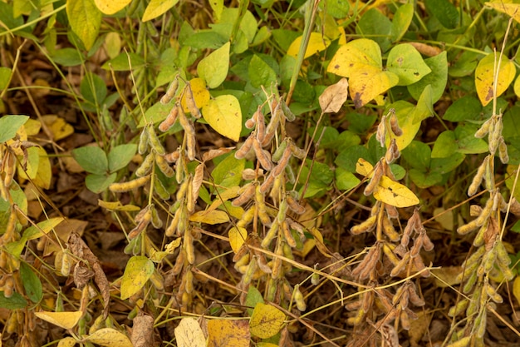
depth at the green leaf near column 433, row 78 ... 1.39 m.
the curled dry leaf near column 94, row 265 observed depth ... 1.31 m.
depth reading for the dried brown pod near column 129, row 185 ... 1.32 m.
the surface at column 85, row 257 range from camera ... 1.30 m.
